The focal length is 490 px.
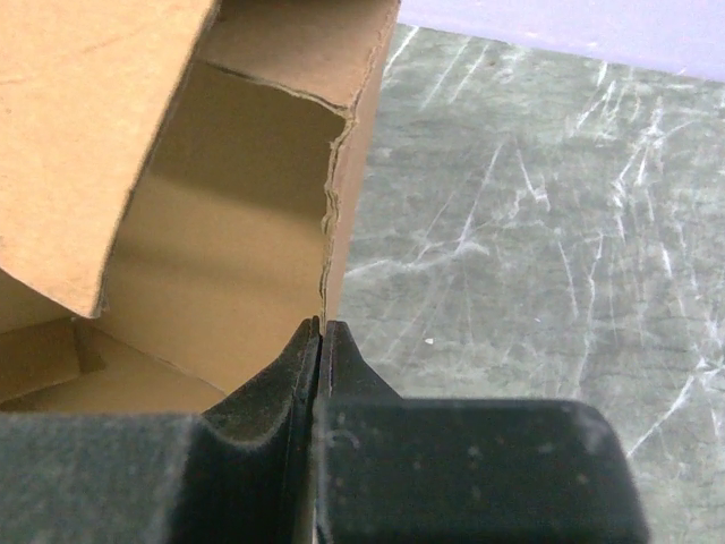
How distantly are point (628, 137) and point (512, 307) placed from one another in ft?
0.58

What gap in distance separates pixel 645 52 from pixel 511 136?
0.14 meters

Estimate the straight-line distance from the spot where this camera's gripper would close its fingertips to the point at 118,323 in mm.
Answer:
161

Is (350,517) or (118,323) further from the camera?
(118,323)

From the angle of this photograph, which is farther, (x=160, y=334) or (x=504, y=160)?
(x=504, y=160)

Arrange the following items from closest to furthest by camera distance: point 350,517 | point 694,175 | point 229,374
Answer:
1. point 350,517
2. point 229,374
3. point 694,175

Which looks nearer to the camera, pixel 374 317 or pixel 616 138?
pixel 374 317

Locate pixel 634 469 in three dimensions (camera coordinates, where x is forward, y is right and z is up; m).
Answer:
(0.308, 0.168, -0.122)

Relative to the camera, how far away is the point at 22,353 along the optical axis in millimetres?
255

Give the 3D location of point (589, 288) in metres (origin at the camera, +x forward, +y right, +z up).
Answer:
(0.348, 0.158, -0.011)

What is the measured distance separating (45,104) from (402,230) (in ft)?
0.90

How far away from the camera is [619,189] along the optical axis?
37.6 centimetres

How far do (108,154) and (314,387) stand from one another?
2.56 inches

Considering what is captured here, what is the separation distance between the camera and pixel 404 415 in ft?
0.11

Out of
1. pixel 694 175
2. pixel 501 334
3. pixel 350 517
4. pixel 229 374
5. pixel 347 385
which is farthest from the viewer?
pixel 694 175

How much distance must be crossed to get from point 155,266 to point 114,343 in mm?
71

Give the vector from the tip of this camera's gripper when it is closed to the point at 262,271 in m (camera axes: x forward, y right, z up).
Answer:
(0.052, -0.030, 0.018)

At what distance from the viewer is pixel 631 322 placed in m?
0.34

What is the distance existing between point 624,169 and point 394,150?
17.7 centimetres

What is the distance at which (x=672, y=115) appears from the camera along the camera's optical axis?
1.314ft

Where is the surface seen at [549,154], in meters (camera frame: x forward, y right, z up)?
(0.385, 0.145, 0.091)

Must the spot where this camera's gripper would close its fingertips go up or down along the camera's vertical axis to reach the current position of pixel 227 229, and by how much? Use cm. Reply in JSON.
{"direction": "up", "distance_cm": 3.5}

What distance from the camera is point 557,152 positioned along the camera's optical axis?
15.19 inches

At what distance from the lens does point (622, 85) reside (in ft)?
1.34

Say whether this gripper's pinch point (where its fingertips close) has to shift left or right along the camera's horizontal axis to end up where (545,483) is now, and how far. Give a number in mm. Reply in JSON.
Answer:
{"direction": "right", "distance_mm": 22}

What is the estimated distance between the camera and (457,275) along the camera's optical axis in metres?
0.35

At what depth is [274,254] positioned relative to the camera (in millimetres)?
194
